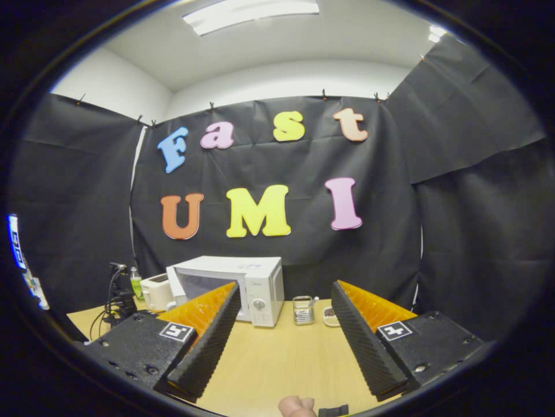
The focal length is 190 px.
> Would you say the spot at column 313, row 208 lies more than 66 centimeters from where the camera is?
Yes.
> Could you tell me how far apart the spot at column 313, row 208 and the microwave at column 248, row 284 really are in cm?
That's roughly 54.9 centimeters.
> Please tell me the depth of the microwave at column 248, row 284 as seen from the camera. Report lengths in cm.
52.6 centimeters from the camera.
> What's the z-distance of the spot at column 319, row 205 from the camera in cm?
92.0 centimeters, roughly.
> Checking: how far is the spot at column 351, row 218 from my camera right now in cm?
Its depth is about 86.8 centimeters.
> What's nearer the camera in this picture, the spot at column 353, row 218 or the spot at column 209, row 84?
the spot at column 353, row 218
> If I'm looking through this camera, how far away is the spot at column 166, row 160 in cm?
Maybe 105.5 centimeters.
> The spot at column 217, row 168 closer than 200 centimeters to the lens?
Yes.
